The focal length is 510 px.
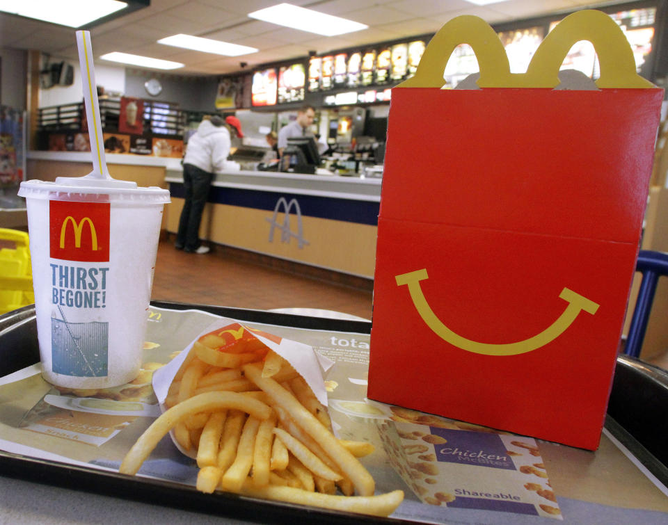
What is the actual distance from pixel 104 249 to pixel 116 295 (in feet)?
0.24

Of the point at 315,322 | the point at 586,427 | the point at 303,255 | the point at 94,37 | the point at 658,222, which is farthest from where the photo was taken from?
the point at 94,37

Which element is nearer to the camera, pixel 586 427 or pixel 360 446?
pixel 360 446

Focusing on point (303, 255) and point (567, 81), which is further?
point (303, 255)

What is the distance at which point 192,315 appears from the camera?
1.10 meters

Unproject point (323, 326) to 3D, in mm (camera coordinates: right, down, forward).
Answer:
(-22, 142, 1119)

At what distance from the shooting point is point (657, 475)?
647 mm

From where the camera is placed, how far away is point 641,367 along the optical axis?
0.83 m

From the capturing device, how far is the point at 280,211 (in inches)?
218

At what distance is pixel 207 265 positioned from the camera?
5500 mm

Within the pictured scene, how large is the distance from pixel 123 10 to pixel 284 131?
10.2 feet

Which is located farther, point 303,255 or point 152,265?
point 303,255

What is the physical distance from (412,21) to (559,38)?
21.6ft

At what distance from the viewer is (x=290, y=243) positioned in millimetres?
5418

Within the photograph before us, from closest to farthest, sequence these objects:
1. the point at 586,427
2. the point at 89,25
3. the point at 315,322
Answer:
the point at 586,427, the point at 315,322, the point at 89,25

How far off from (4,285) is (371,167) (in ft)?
15.8

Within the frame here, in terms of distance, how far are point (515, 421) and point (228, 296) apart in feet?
11.8

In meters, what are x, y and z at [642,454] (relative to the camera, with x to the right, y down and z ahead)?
(0.44, 0.27, 0.71)

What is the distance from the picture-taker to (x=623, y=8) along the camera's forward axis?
531cm

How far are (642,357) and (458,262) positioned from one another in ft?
10.6

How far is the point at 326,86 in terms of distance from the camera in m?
8.41

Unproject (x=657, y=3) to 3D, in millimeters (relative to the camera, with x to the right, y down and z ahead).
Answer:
(3257, -2610, 5086)

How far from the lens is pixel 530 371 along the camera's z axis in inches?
28.3
